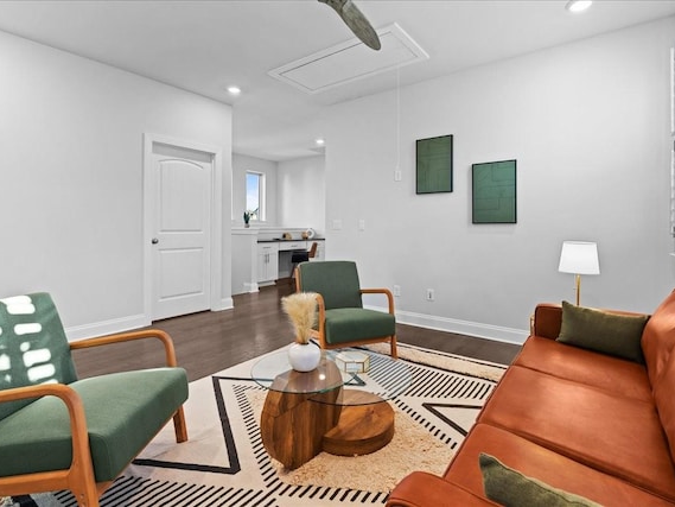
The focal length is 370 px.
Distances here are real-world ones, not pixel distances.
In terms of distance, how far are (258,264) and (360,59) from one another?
445cm

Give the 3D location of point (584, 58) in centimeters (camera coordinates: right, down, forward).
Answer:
(215, -169, 323)

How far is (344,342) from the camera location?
2.78 meters

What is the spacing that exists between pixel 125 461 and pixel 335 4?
225 centimetres

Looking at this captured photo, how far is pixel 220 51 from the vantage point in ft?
11.7

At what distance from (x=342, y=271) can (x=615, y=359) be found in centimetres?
205

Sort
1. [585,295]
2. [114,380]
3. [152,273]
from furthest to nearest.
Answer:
[152,273] → [585,295] → [114,380]

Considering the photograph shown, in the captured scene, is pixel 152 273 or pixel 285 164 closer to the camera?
pixel 152 273

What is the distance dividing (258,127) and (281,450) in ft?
18.2

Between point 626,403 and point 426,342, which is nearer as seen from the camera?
point 626,403

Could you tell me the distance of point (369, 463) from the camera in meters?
1.70

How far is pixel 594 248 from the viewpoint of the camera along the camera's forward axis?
273cm

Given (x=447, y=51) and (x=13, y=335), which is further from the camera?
(x=447, y=51)

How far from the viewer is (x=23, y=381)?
150 cm

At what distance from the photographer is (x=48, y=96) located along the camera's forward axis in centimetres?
346

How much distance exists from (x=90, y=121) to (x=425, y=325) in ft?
13.5

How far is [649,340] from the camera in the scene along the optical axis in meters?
1.76

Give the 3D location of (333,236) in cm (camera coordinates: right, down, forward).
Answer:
(-5, -22, 490)

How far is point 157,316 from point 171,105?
2.53m

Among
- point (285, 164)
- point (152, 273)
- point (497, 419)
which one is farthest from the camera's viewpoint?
point (285, 164)

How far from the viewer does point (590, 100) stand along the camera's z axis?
126 inches

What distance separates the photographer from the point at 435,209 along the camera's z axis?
4079 millimetres

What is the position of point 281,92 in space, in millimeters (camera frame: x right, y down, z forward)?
(-692, -2004, 4595)
